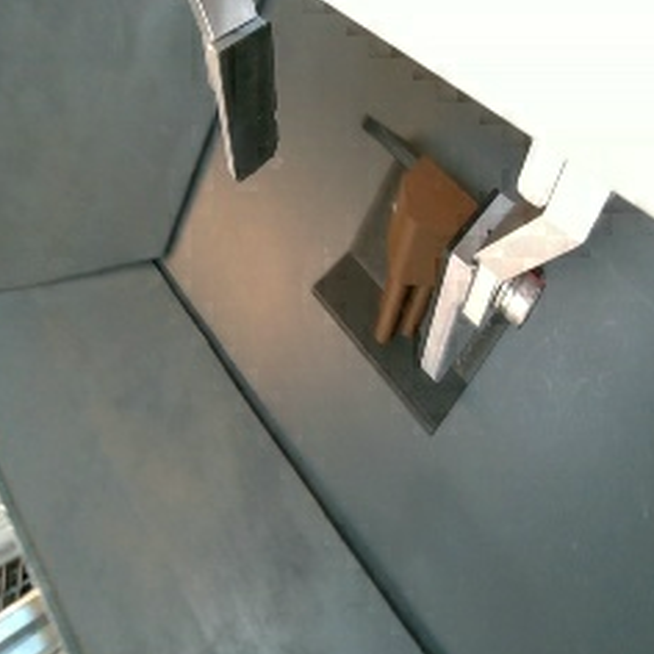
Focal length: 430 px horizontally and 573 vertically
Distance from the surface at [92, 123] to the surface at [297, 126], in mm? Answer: 193 millimeters
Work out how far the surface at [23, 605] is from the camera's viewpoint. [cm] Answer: 38.2 centimeters
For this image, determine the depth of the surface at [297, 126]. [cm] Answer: 36.8 centimeters
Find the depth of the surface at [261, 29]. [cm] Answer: 13.8 centimeters
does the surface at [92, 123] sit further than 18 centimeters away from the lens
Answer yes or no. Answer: yes
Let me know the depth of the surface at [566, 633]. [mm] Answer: 300 millimeters
